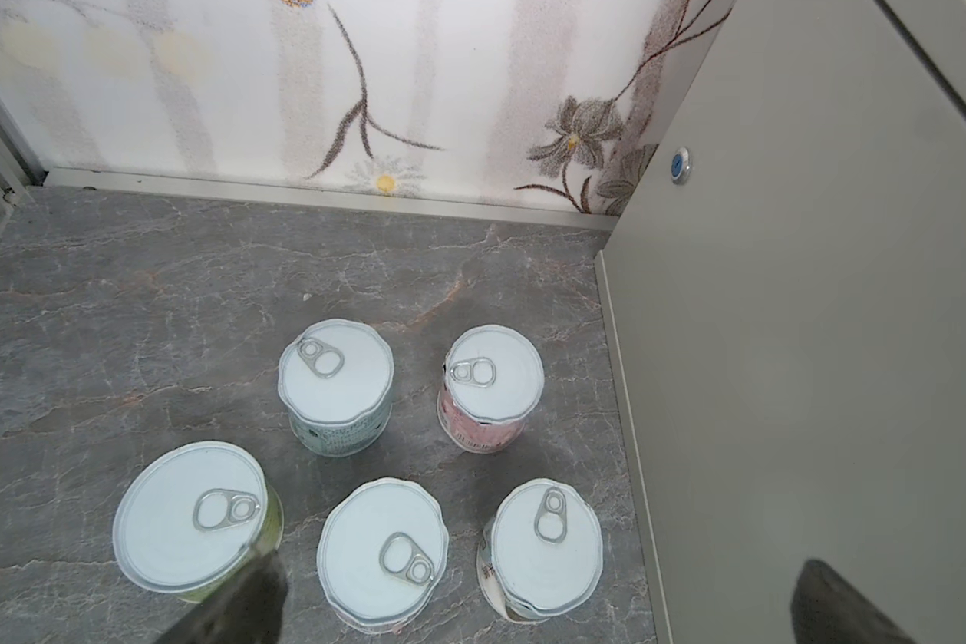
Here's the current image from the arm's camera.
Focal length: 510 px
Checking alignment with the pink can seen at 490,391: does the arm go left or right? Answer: The answer is left.
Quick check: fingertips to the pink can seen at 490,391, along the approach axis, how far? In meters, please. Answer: Roughly 0.242 m.
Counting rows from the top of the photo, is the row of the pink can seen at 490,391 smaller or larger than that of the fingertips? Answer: The row number is smaller for the pink can seen at 490,391.
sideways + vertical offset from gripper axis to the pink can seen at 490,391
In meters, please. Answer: The gripper should go 0.029 m left and 0.146 m down.
